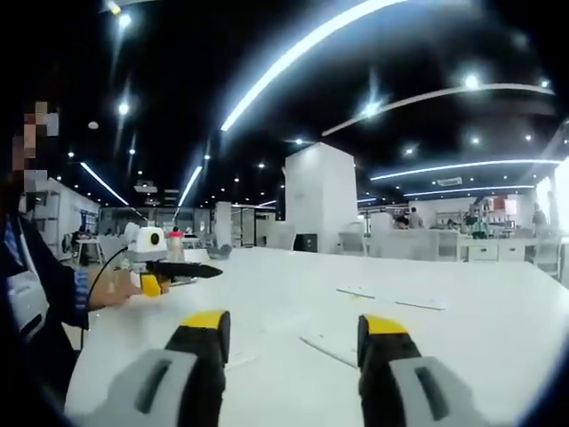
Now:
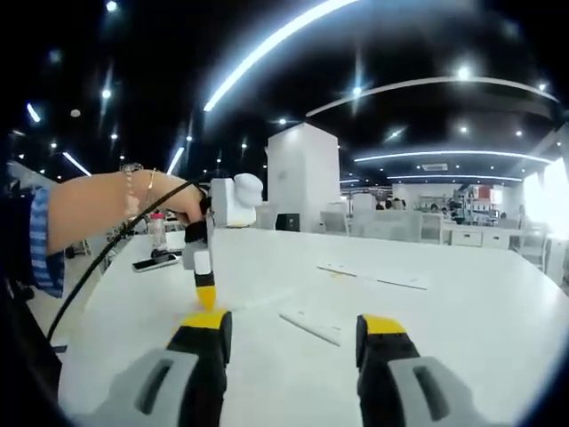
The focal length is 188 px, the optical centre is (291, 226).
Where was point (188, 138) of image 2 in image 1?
[206, 157]
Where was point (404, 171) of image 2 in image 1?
[420, 187]
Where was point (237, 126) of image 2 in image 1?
[255, 146]
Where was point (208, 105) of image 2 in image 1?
[225, 124]
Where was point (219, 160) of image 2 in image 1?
[237, 179]
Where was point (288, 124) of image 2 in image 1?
[304, 145]
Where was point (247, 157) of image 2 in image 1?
[265, 176]
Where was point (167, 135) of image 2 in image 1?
[185, 153]
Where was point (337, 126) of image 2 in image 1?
[352, 145]
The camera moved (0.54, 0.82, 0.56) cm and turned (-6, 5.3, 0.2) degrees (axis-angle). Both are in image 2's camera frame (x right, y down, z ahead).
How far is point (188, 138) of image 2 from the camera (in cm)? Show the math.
Match in image 1: (206, 157)
Lens distortion: too large to triangulate
Depth by eye ≈ 316.6 cm
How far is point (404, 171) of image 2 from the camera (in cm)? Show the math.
Match in image 1: (420, 187)
Lens distortion: too large to triangulate
Depth by eye ≈ 437.0 cm
